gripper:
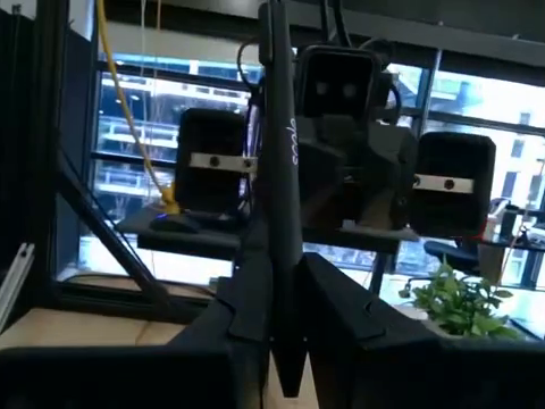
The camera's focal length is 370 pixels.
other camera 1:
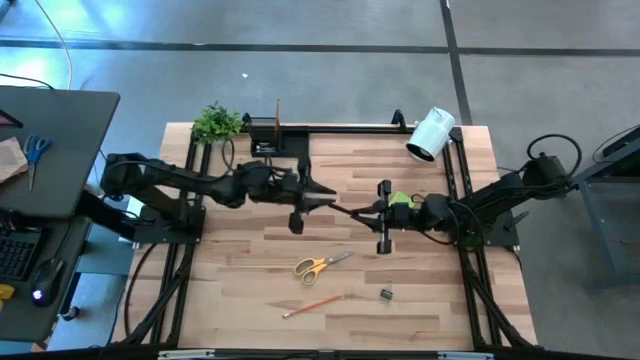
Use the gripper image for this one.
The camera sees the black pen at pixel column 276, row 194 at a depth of one hundred five millimetres.
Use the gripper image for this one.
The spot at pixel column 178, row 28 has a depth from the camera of three thousand fifty-six millimetres.
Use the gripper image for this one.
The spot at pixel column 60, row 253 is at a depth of six hundred five millimetres.
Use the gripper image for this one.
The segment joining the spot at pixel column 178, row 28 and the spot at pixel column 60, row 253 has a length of two thousand nine hundred thirty-nine millimetres.
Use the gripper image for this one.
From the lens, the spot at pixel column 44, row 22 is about five hundred fourteen millimetres away.
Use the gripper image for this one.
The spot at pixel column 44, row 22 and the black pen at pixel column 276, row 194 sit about five hundred eighty-nine millimetres from each other.
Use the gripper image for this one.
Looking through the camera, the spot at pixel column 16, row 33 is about two thousand ninety-six millimetres away.
